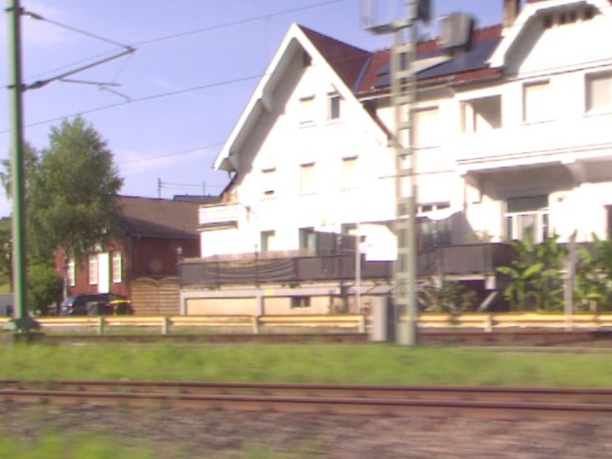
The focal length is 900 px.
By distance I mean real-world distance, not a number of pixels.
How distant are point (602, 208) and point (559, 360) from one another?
2004 cm

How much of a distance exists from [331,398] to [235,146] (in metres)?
32.2

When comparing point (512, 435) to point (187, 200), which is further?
point (187, 200)

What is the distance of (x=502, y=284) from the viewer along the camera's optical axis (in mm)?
27637

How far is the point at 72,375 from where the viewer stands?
1439cm

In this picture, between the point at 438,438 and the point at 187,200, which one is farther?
the point at 187,200

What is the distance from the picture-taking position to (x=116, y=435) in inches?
321

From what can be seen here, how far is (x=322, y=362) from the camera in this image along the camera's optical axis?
1323 cm

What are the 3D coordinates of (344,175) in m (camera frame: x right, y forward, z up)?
(1.70, 37.92, 2.11)

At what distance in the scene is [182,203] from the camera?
211ft

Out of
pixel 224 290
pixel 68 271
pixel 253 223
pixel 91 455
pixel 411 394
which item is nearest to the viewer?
pixel 91 455

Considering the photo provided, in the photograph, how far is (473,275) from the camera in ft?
91.3

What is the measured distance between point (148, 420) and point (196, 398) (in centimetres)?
81

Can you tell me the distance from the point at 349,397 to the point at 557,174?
75.4 ft

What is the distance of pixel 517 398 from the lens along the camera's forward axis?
886 centimetres

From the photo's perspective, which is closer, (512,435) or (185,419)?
(512,435)

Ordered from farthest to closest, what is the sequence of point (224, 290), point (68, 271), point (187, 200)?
point (187, 200) → point (68, 271) → point (224, 290)

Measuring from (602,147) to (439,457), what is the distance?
80.6ft

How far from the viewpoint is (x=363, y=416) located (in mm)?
7871

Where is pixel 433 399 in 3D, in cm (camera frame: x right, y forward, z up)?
(136, 944, -174)

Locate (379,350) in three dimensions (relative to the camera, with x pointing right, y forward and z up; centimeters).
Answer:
(112, 1370, -177)

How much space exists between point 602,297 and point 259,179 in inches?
749

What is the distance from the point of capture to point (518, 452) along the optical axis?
628 centimetres
